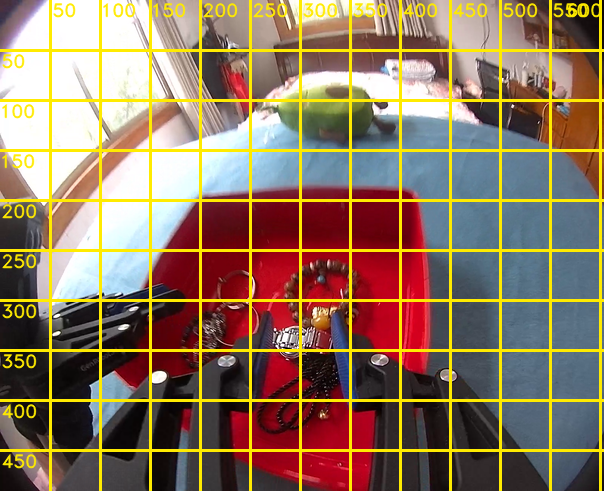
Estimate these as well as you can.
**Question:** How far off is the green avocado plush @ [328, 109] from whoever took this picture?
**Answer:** 335mm

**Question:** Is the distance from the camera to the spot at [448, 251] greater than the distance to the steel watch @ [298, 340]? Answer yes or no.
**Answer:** Yes

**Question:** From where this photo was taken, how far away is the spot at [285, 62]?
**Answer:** 1820mm

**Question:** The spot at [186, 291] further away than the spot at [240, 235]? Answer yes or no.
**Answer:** No

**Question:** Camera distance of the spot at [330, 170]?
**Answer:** 330mm

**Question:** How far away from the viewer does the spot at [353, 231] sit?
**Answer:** 242mm

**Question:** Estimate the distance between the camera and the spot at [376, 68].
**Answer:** 1628mm

